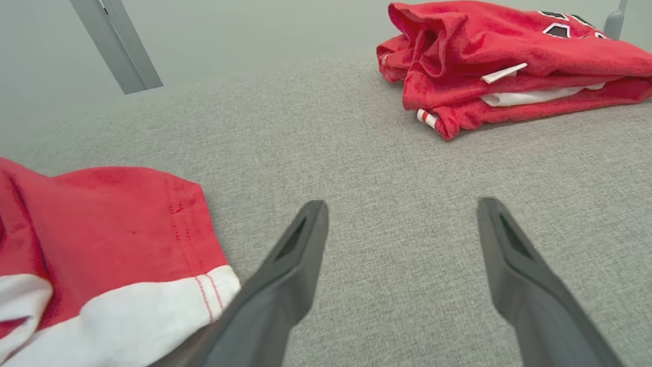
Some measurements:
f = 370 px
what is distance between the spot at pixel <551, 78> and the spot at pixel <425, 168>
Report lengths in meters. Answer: Measured point to point, the spot at pixel <551, 78> and the spot at pixel <425, 168> are 0.115m apart.
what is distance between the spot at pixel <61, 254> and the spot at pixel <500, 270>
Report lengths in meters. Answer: Measured point to point, the spot at pixel <61, 254> and the spot at pixel <500, 270> are 0.206m apart.
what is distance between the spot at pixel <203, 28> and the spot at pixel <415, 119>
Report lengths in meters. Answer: Measured point to point, the spot at pixel <203, 28> and the spot at pixel <415, 119> are 0.551m apart.
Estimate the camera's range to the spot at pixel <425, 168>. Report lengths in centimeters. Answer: From the viewpoint of this photo, the spot at pixel <425, 168> is 23.7cm away.
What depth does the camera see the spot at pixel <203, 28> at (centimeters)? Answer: From the lens, the spot at pixel <203, 28> is about 69.9cm away.
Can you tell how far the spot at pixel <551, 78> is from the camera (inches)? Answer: The z-distance from the camera to the spot at pixel <551, 78> is 9.6in.
